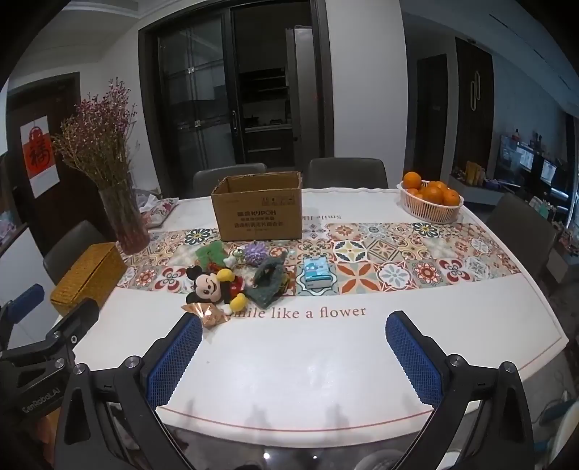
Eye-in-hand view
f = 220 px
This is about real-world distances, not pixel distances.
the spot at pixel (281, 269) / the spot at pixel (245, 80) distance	3.80m
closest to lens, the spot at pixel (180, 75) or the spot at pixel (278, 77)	the spot at pixel (180, 75)
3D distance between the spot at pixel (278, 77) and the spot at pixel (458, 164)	3.00m
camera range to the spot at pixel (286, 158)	3.47m
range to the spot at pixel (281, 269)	0.43m
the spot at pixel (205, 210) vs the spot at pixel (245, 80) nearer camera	the spot at pixel (205, 210)
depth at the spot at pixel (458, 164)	2.17m
